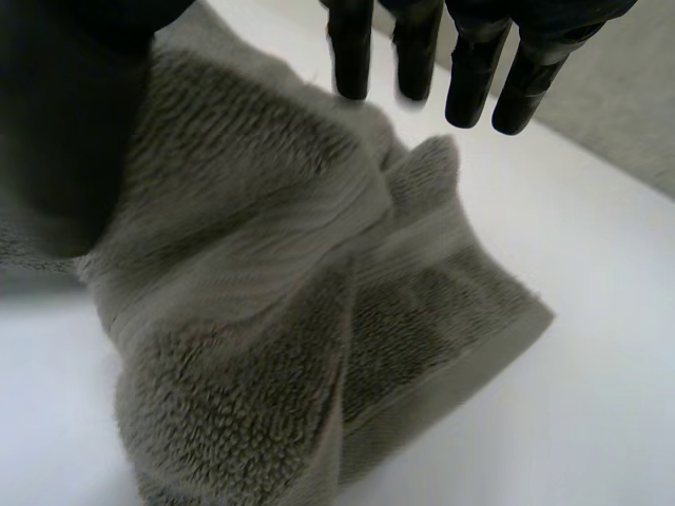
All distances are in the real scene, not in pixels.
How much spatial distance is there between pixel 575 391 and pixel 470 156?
0.254 metres

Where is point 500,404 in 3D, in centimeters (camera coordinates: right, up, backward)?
(8.6, -8.0, -21.4)

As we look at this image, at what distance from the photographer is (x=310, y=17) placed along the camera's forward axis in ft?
1.819

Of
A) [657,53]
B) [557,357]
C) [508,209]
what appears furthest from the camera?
[657,53]

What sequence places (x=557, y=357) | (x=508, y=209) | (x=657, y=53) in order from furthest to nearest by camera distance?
(x=657, y=53), (x=508, y=209), (x=557, y=357)

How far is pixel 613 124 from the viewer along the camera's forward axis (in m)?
0.512

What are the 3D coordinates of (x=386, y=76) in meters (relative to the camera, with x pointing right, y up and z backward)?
(0.064, 0.209, -0.500)

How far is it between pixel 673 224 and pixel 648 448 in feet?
1.129

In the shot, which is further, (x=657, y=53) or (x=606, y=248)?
(x=657, y=53)

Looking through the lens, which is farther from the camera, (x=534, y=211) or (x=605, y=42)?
(x=605, y=42)

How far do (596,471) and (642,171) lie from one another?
0.457 metres

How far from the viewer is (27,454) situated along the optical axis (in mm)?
154

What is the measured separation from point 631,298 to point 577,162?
0.239m

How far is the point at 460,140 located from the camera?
1.429 feet

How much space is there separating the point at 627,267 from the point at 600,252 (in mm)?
24

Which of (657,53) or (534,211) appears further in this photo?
(657,53)

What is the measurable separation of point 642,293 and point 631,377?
0.360ft

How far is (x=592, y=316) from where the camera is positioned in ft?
0.930

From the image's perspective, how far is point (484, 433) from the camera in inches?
7.88

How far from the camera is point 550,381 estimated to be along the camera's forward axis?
23.2 cm

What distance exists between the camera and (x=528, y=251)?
326mm

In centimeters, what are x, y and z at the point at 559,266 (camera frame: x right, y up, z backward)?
(17.6, -1.3, -32.2)

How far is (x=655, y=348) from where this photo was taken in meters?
0.277
